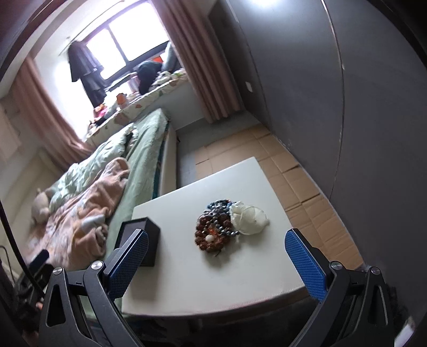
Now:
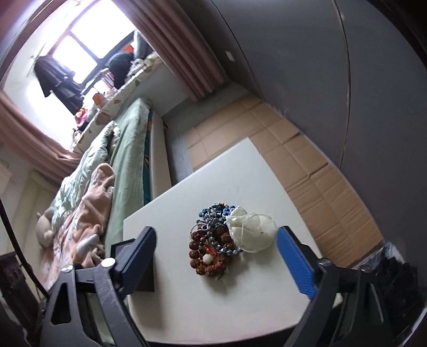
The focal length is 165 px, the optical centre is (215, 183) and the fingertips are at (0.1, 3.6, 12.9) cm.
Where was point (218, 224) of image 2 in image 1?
[222, 213]
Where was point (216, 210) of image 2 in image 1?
[222, 204]
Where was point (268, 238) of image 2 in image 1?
[259, 226]
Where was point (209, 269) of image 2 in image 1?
[210, 245]
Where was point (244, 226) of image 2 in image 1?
[243, 214]
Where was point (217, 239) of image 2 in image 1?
[220, 223]
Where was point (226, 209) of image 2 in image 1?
[229, 204]
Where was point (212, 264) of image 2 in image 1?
[213, 242]
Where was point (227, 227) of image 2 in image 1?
[229, 215]
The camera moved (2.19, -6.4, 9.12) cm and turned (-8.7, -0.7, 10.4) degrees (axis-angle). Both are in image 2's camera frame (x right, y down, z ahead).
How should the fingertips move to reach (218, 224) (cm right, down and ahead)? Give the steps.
In image 1: (222, 213)
Lens distortion: small
With the camera's turn undone = (222, 213) rotated by (8.7, 0.7, -10.4) degrees = (227, 186)
Parallax in y = 186 - 224 = -38 px
Pixels from centre = 186 - 183 = 3 px
Depth = (focal length * move down - pixels from centre * move ahead) / parallax = (165 * (-6.4) - 3 * 9.12) / (-38) = (-1056 - 27.36) / (-38) = -1083.36 / (-38) = 28.5 cm
Right of the camera ~ 0.4 cm
Down from the camera ~ 7.2 cm
Offset = (right, down, depth) - fingertips = (0.4, 7.2, 28.5) - (0.1, 3.6, 12.9) = (0.3, 3.6, 15.6) cm
Would closing now pinch that exact spot? no
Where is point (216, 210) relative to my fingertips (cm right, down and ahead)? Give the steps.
In image 1: (222, 204)
Lens distortion: small
With the camera's turn undone = (222, 204) rotated by (8.7, 0.7, -10.4) degrees = (225, 177)
Parallax in y = 177 - 210 = -33 px
Pixels from centre = 177 - 183 = -6 px
Depth = (focal length * move down - pixels from centre * move ahead) / parallax = (165 * (-6.4) - (-6) * 9.12) / (-33) = (-1056 - (-54.72)) / (-33) = -1001.28 / (-33) = 30.3 cm
Right of the camera = (x - centre x) * depth / focal length = (216 - 215) * 30.3 / 165 = 0.2 cm
Down from the camera = (y - centre y) * depth / focal length = (210 - 183) * 30.3 / 165 = 5.0 cm
Offset = (right, down, depth) - fingertips = (0.2, 5.0, 30.3) - (0.1, 3.6, 12.9) = (0.1, 1.4, 17.4) cm
Would closing now pinch that exact spot? no
